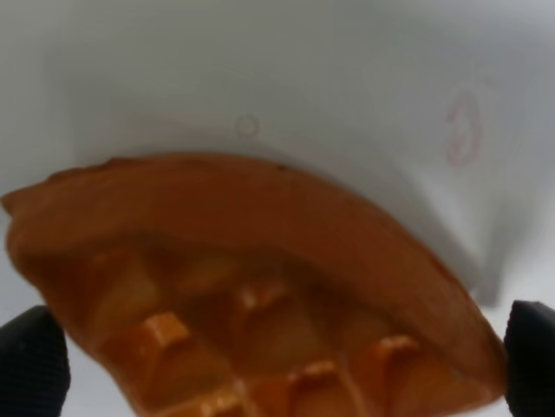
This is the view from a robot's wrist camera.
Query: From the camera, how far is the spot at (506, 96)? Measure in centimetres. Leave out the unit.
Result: 9.9
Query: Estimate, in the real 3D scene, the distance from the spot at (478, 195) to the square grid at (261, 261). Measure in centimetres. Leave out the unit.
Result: 4.7
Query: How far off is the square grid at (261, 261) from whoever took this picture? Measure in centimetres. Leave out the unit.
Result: 9.0
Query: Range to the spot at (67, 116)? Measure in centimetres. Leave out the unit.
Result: 10.7
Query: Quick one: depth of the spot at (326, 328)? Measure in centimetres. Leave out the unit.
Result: 9.5
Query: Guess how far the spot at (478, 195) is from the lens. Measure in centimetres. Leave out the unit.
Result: 10.6
